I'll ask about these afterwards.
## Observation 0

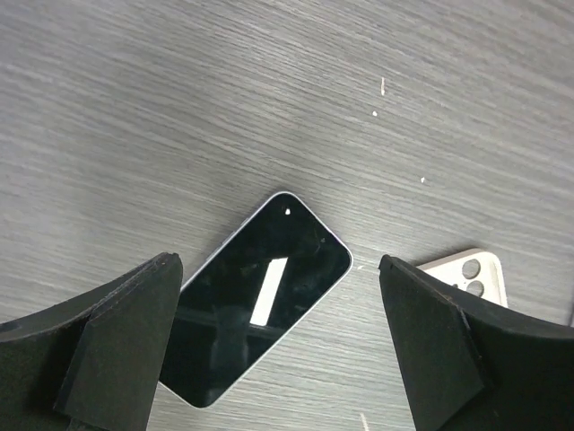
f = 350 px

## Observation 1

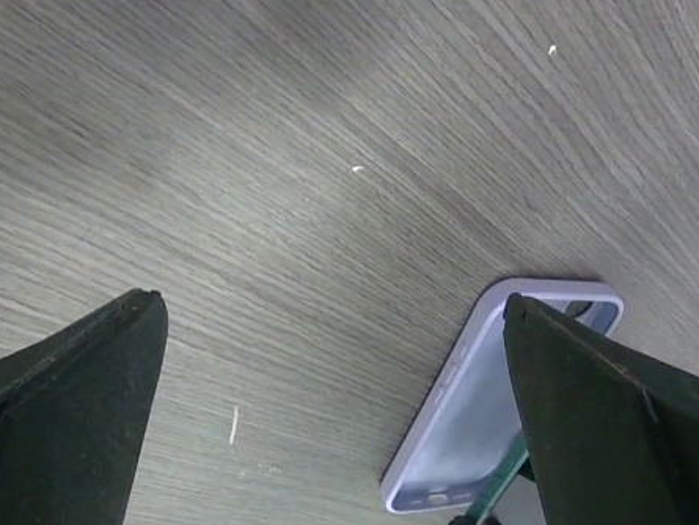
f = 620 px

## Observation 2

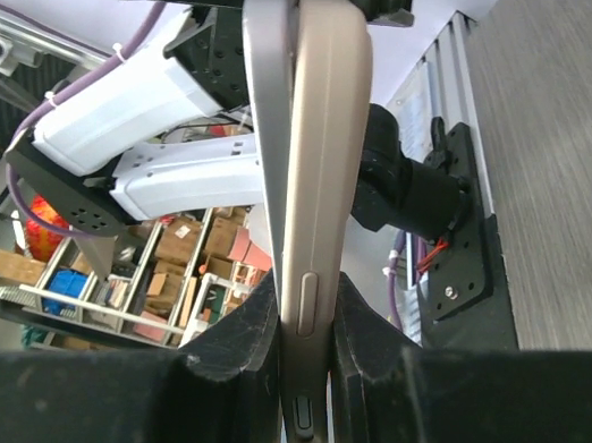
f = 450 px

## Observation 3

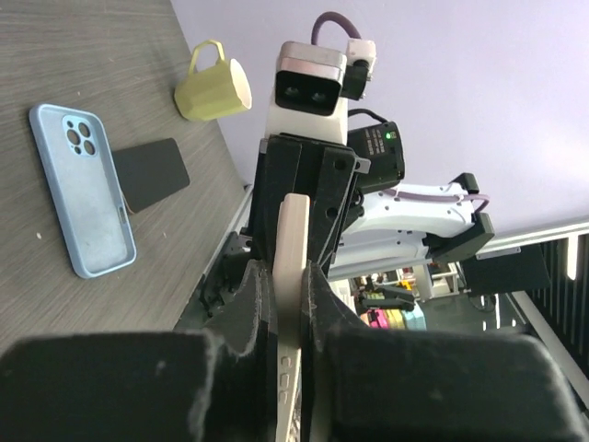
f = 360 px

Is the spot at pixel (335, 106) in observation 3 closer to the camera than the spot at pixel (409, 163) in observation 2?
Yes
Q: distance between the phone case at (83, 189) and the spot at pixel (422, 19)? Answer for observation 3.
64.7 centimeters
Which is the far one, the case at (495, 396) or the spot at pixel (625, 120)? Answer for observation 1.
The case at (495, 396)
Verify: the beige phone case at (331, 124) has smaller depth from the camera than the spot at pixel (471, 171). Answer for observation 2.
Yes
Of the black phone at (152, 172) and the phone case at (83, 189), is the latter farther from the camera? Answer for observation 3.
No
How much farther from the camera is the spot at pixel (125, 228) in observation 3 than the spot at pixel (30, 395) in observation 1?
31.7 centimeters
